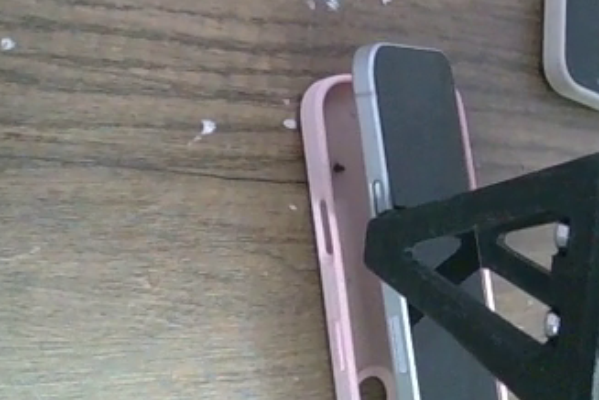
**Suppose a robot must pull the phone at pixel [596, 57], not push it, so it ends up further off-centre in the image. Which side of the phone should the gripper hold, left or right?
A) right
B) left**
A)

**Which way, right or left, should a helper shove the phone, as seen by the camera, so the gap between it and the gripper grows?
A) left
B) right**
B)

